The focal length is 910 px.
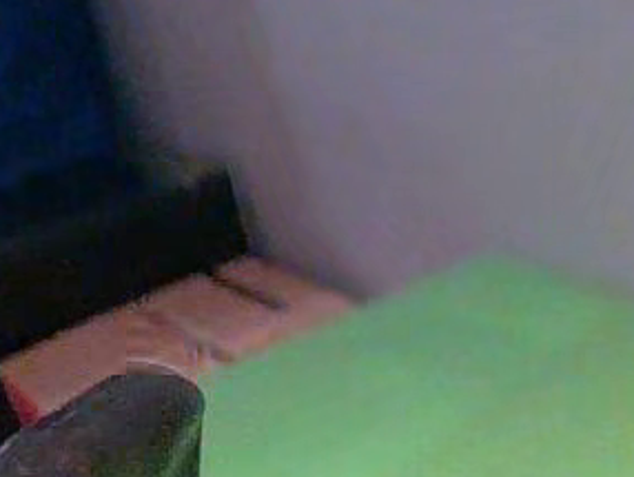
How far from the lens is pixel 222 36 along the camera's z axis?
38.60 inches

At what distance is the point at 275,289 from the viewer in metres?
0.974

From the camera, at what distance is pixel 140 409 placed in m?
0.089

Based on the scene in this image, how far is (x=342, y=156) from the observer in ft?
2.924

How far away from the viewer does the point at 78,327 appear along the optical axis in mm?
973

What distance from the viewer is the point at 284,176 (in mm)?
982

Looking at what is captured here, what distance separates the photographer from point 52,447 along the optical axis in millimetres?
78

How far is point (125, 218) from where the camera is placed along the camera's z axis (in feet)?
3.252

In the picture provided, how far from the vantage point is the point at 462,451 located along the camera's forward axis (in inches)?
20.74
